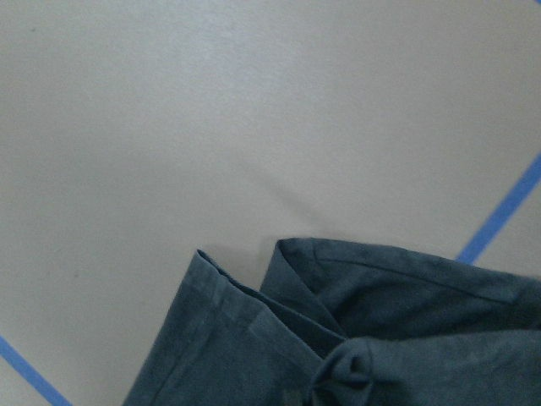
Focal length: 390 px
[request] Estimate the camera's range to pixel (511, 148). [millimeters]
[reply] 236
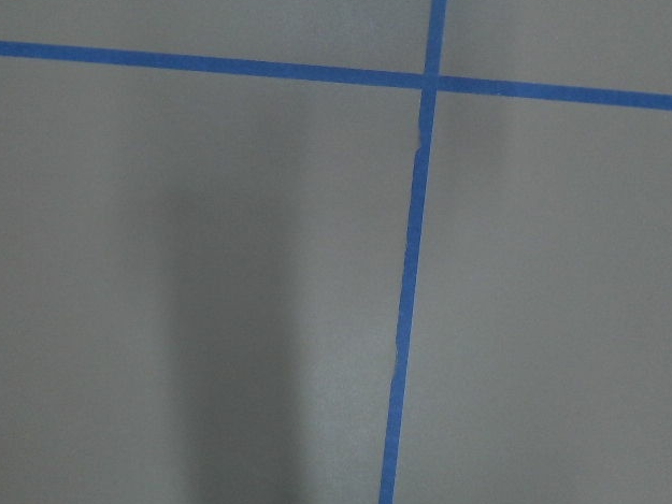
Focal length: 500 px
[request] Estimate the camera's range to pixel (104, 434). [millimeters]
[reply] 367
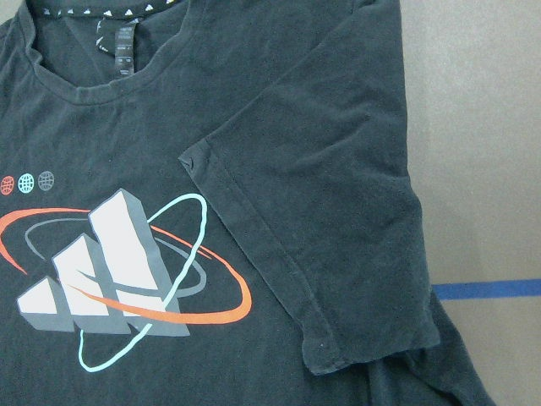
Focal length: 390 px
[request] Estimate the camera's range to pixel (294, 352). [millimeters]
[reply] 254
